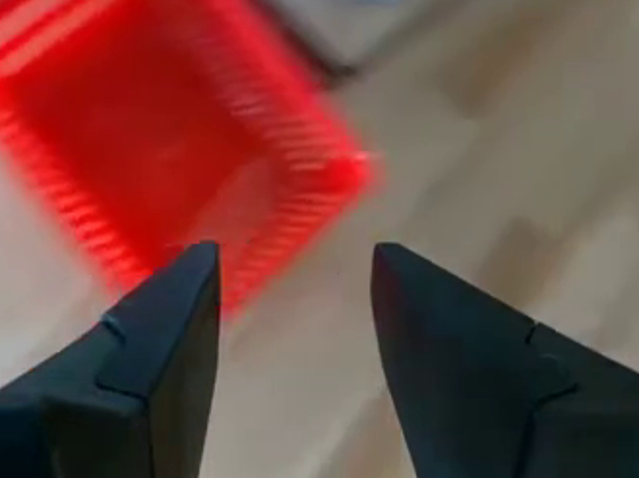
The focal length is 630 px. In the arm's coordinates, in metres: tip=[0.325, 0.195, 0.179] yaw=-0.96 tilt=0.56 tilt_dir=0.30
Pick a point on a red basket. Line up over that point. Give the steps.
Red basket: at (126, 78)
Spot straight below the gripper: (198, 279)
Gap right in the picture ≈ -0.035 m
Gap up in the picture ≈ 0.094 m
Picture right, in the arm's axes = (cos(yaw), sin(yaw)) = (cos(-0.96), sin(-0.96)) = (0.574, -0.819)
Picture up, in the arm's axes = (-sin(yaw), cos(yaw)) = (0.819, 0.574)
Move = gap right × picture right + gap up × picture up = -0.035 × (0.574, -0.819) + 0.094 × (0.819, 0.574) = (0.057, 0.083) m
Goal = tip + move = (0.325, 0.195) + (0.057, 0.083) = (0.382, 0.278) m
Distance to move = √(0.057² + 0.083²) = 0.101 m
Lined up to begin with (within 0.02 m)? 0.101 ≥ 0.02, so no
